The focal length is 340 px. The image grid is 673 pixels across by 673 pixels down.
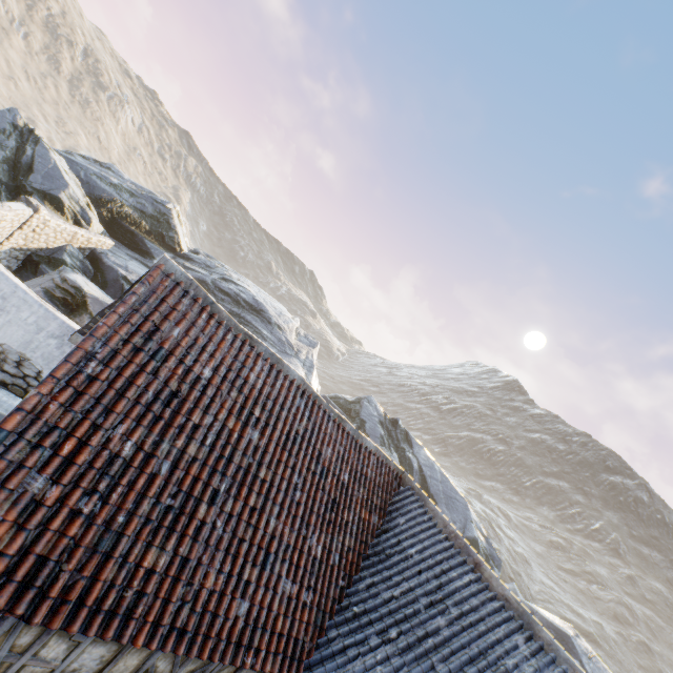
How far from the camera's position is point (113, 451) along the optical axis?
13.5 ft

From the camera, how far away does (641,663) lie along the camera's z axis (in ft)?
130

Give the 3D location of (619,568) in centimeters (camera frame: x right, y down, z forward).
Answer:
(5037, 4121, 5981)

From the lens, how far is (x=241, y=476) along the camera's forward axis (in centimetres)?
538

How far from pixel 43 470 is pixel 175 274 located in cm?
309

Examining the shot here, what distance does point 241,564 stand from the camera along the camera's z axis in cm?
497

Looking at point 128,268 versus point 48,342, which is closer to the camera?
point 48,342

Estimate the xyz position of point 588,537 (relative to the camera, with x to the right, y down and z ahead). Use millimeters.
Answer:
(49537, 39609, 66188)

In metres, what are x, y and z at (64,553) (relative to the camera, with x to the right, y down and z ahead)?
(-2.85, 2.27, 3.53)

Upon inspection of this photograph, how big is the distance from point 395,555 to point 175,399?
5649 millimetres

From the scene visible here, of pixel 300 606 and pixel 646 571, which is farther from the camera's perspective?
pixel 646 571

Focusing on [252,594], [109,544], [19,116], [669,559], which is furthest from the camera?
[669,559]

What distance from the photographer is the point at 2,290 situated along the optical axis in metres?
7.53

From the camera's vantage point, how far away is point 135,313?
4746 mm

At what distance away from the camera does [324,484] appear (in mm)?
6781

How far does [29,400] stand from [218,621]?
143 inches

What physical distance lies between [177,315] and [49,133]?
343ft

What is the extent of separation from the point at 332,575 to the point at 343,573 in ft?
1.18

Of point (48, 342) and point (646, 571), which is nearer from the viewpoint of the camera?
point (48, 342)

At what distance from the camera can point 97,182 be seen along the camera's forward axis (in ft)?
62.7

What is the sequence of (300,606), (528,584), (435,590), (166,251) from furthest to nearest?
1. (528,584)
2. (166,251)
3. (435,590)
4. (300,606)

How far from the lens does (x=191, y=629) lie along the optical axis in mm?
4238

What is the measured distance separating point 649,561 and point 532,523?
84.8 feet
